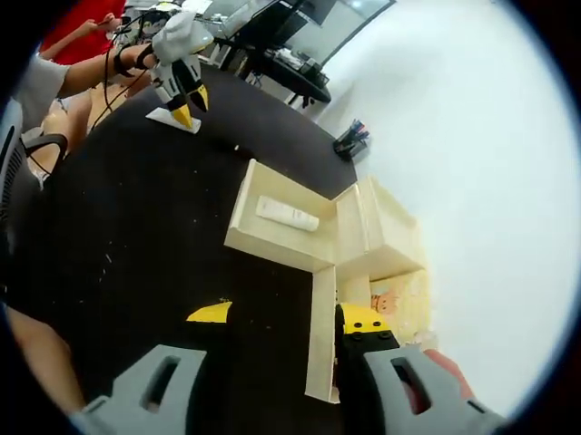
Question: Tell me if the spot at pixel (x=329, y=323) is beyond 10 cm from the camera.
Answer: Yes

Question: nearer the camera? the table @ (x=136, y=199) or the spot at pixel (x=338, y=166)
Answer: The table @ (x=136, y=199), by the look of it.

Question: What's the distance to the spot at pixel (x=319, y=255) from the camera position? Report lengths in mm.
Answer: It's 333 mm away.

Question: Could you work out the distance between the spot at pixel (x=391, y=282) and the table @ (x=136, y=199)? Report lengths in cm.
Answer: I'd say 43.2 cm.

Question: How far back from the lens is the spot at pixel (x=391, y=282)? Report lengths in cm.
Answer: Looks like 30.3 cm.

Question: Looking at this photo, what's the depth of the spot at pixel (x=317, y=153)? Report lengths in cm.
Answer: 55.1 cm or so.

